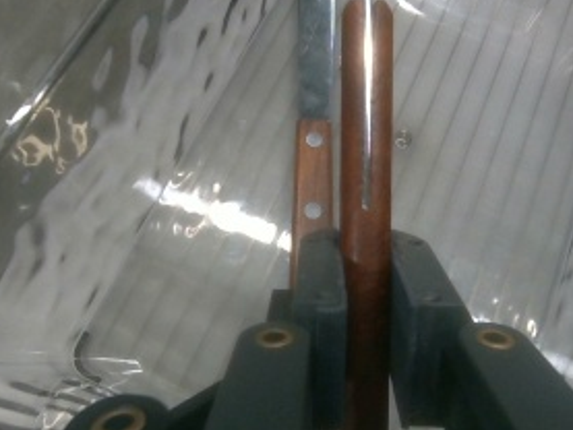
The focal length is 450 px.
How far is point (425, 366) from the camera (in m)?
0.074
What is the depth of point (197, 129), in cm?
17.5
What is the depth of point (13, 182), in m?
0.098
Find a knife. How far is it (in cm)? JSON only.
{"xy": [313, 176], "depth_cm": 15.0}
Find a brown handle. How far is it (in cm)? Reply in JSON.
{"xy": [365, 242], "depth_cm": 8.9}
